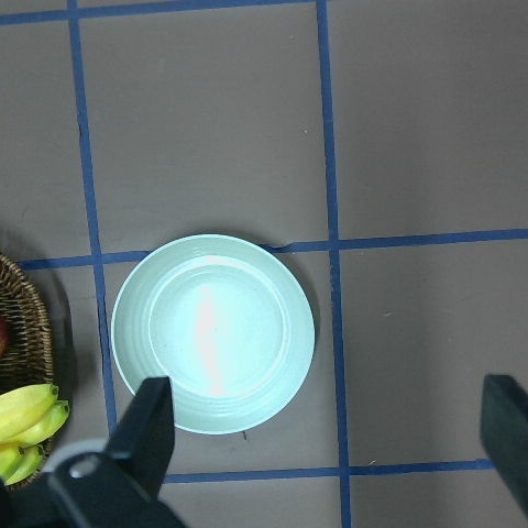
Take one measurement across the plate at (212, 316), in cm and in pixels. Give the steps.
True size: about 19.8 cm
Edges: (132, 272), (295, 392)
Size in the image = sqrt((295 - 132)^2 + (392 - 272)^2) = 202 px
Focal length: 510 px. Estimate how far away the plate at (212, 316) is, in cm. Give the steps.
Distance = focal length * true size / size in the image = 510 * 19.8 / 202 = 50.0 cm
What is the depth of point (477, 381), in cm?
52.2
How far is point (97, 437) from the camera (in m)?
0.538
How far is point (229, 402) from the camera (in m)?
0.521
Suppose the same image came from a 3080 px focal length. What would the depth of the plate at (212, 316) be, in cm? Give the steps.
Distance = focal length * true size / size in the image = 3080 * 19.8 / 202 = 301.9 cm
